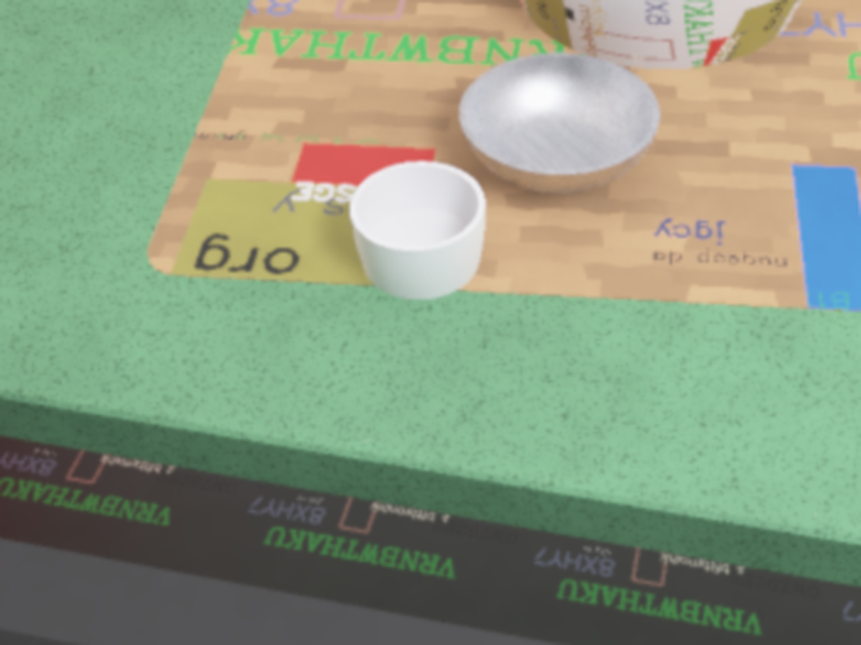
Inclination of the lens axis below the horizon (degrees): 46°
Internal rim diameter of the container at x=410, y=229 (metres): 0.05 meters
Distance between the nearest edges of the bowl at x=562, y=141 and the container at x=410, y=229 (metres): 0.02 meters
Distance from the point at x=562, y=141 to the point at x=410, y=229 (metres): 0.10 meters
